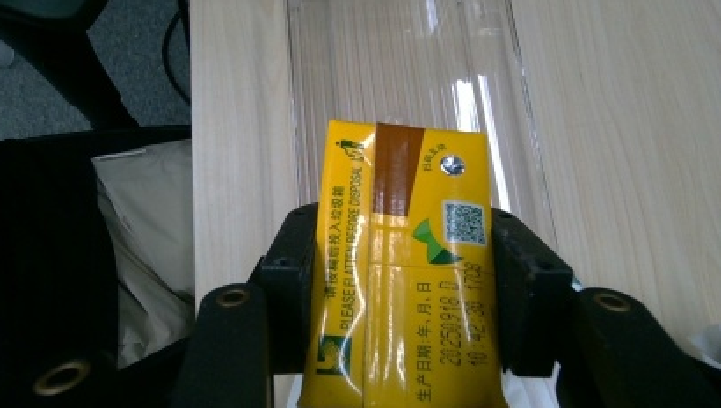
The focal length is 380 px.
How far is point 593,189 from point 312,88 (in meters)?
0.25

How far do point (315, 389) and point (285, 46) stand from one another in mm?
315

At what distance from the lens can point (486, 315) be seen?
0.08 m

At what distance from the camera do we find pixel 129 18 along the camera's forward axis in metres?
1.03

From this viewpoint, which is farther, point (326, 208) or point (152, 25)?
point (152, 25)

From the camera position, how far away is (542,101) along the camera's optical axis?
13.29 inches

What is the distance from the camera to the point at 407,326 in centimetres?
7.7

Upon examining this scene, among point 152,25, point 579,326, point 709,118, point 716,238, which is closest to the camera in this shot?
point 579,326

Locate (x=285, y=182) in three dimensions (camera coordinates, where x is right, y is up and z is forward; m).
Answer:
(-0.060, 0.018, 0.307)

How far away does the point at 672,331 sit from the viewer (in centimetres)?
30.2

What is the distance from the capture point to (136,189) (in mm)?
386

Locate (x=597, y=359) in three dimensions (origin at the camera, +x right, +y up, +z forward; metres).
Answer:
(0.034, -0.023, 0.055)

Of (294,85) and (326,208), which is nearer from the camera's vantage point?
(326,208)

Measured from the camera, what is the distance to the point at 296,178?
1.010 feet

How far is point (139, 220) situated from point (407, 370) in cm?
38.0

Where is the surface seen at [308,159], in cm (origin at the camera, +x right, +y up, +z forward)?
(-4.2, 3.7, 31.2)

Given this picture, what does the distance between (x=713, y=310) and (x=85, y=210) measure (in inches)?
22.05

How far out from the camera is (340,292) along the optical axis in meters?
0.08

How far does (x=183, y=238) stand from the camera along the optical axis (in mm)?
378

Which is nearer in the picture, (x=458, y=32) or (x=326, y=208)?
(x=326, y=208)

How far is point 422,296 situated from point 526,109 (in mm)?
306

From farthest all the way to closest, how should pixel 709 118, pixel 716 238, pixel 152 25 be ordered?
pixel 152 25 → pixel 709 118 → pixel 716 238

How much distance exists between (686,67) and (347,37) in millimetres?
317
